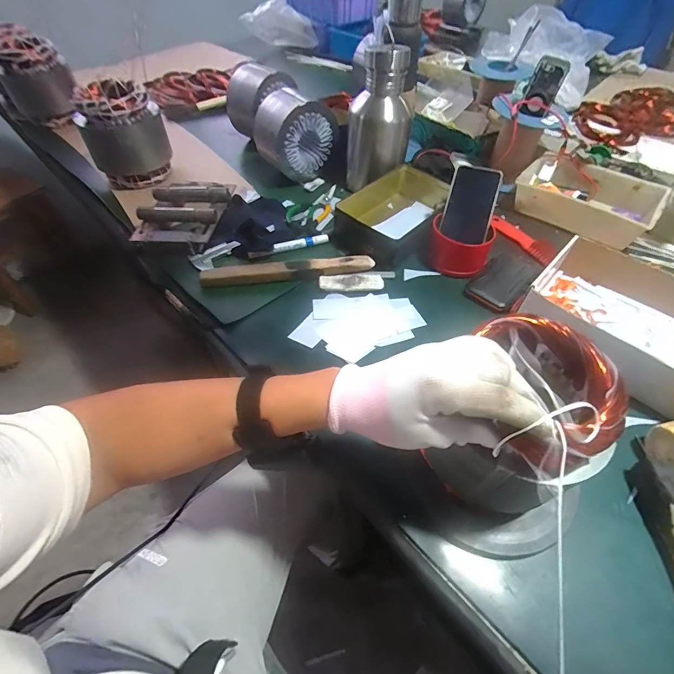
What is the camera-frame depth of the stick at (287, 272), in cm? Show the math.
Opposite edges: (199, 278), (374, 264)
Real size across the view ≈ 28.2 cm
Size in pixels = sqrt((374 - 199)^2 + (278 - 264)^2) = 176 px
Focal length ≈ 380 px
Distance = focal length * real size / size in pixels = 380 * 28.2 / 176 = 60.9 cm
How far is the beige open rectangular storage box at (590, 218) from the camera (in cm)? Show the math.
Opposite edges: (516, 180), (657, 221)
Real size across the view ≈ 29.5 cm
Size in pixels = sqrt((657 - 516)^2 + (221 - 180)^2) = 147 px
Distance = focal length * real size / size in pixels = 380 * 29.5 / 147 = 76.3 cm
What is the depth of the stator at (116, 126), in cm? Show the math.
Opposite edges: (99, 79), (153, 186)
Real size across the view ≈ 24.0 cm
Size in pixels = sqrt((153 - 99)^2 + (186 - 79)^2) = 120 px
Distance = focal length * real size / size in pixels = 380 * 24.0 / 120 = 76.0 cm
